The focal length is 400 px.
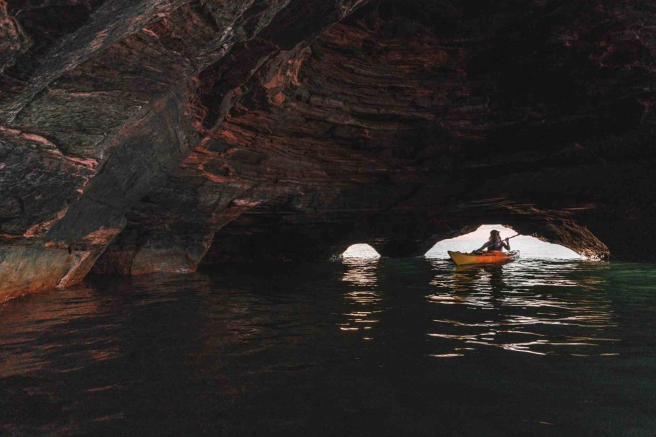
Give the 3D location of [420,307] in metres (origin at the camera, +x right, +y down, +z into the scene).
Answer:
(1.42, 1.37, 6.21)

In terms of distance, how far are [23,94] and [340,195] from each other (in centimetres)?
1167

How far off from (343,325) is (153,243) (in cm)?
1048

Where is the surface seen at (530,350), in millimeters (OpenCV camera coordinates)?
(1903, 1237, 3788)

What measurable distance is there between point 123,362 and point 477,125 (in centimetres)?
1160

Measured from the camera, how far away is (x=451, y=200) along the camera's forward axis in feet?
53.6

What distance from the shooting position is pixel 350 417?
2.43 m

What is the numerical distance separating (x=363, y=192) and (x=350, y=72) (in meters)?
5.51

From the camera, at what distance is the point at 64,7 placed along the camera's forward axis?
3415 millimetres

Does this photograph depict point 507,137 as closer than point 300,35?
No

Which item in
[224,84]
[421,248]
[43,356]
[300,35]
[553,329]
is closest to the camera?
[43,356]

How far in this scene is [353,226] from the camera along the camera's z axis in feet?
62.1

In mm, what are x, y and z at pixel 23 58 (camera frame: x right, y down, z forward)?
(-2869, -1509, 3780)

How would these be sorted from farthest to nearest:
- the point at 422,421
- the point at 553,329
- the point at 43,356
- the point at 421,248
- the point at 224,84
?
1. the point at 421,248
2. the point at 224,84
3. the point at 553,329
4. the point at 43,356
5. the point at 422,421

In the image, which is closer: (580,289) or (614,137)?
(580,289)

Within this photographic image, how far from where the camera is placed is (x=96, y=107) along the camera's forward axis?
506cm

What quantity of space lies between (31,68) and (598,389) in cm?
562

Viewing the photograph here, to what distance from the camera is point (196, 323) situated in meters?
5.16

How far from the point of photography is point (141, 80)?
194 inches

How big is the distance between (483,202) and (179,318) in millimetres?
14237

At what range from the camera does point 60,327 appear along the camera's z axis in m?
5.01

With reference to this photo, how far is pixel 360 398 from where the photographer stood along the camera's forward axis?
2699mm

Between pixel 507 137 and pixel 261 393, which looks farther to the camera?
pixel 507 137
